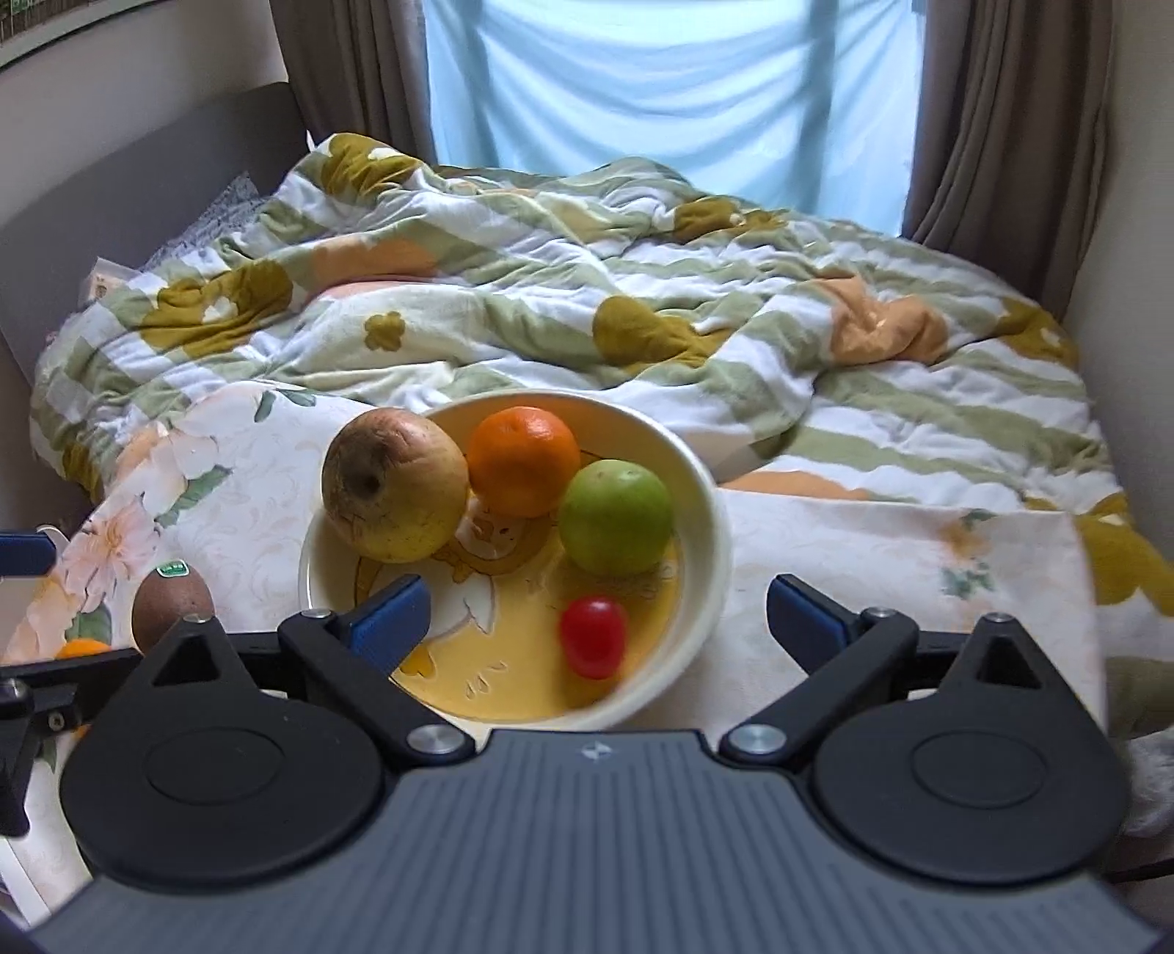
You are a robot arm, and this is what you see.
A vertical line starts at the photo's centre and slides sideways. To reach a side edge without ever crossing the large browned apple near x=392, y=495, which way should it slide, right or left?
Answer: Right
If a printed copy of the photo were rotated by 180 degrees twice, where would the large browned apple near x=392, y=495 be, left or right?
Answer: Left
